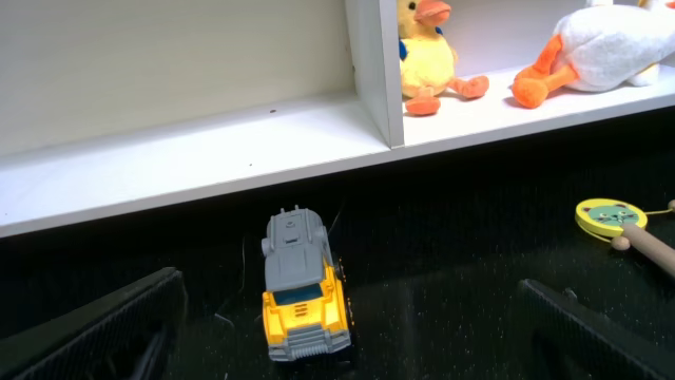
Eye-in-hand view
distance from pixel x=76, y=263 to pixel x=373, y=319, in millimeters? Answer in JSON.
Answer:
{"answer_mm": 356}
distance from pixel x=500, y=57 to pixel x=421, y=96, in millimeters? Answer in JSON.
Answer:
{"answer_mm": 147}
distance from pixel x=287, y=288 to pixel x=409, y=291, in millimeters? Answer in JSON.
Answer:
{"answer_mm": 109}
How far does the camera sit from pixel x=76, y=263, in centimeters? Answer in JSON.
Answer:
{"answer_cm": 39.7}
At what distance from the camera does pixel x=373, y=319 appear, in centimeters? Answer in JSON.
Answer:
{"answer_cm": 27.0}
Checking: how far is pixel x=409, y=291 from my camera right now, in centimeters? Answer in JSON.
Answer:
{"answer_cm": 28.6}
